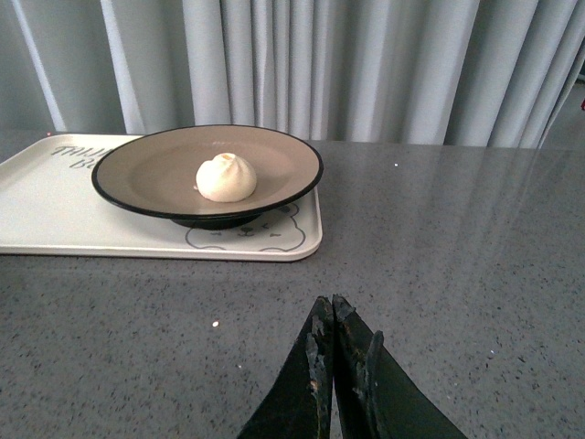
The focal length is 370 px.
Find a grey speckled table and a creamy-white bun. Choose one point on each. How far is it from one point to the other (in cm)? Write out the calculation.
Grey speckled table: pixel (457, 238), depth ≈ 36.5 cm
Creamy-white bun: pixel (227, 178), depth ≈ 35.2 cm
Gap across the image ≈ 23.6 cm
Depth gap = 36.5 − 35.2 = 1.3 cm
Distance = √(gap across the image² + depth gap²) = √(23.6² + 1.3²) = 23.6 cm
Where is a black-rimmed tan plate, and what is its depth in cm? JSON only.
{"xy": [147, 175], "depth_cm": 39.4}
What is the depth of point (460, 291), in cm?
29.7
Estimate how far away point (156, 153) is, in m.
0.42
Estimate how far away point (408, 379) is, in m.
0.07
